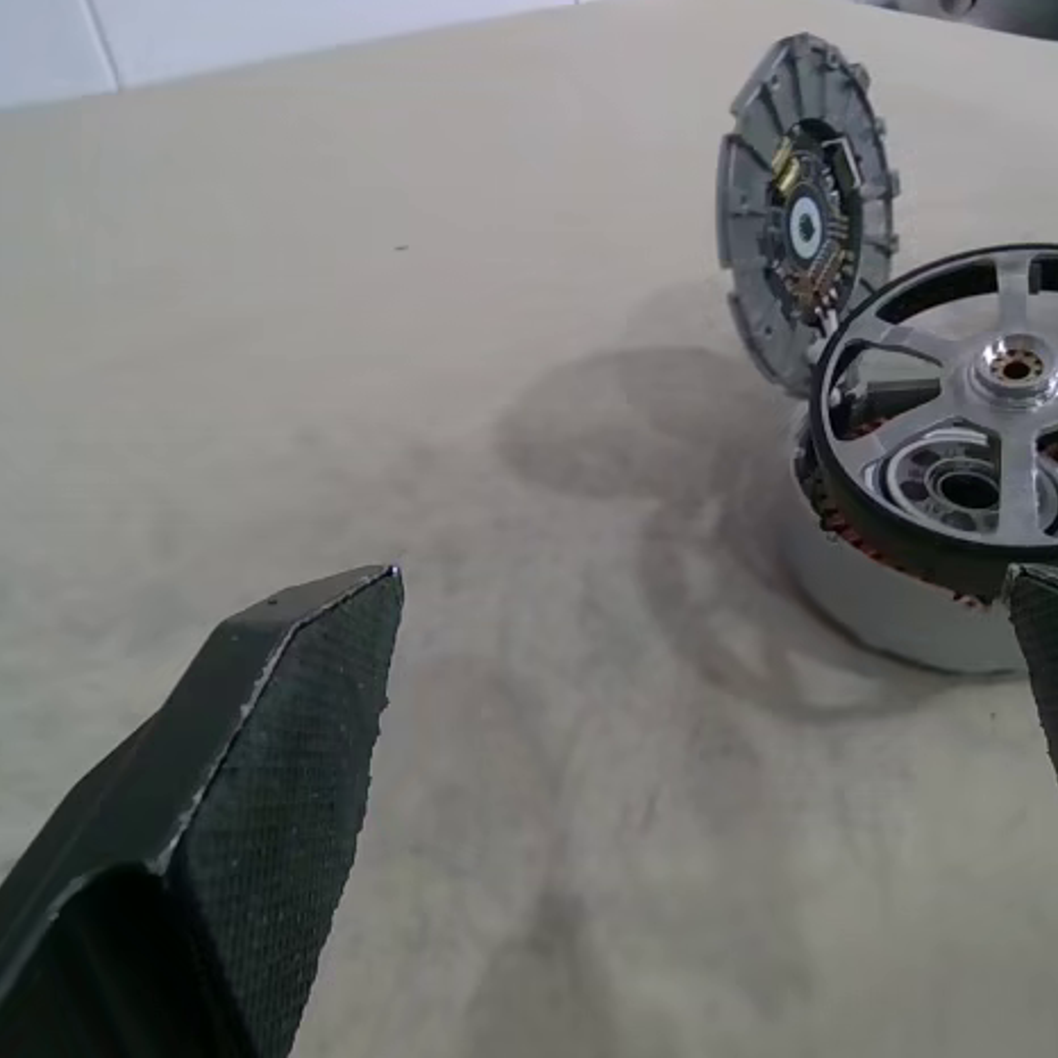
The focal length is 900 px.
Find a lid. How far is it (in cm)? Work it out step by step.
Pixel: (804, 182)
Endpoints: (807, 35), (807, 393)
Apparent size = 393 − 35 = 358 px
Physical size ≈ 8.6 cm
Distance = focal length × physical size / apparent size = 900 × 8.6 / 358 = 21.6 cm
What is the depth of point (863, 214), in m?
0.248
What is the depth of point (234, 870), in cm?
6.4
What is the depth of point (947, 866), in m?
0.166
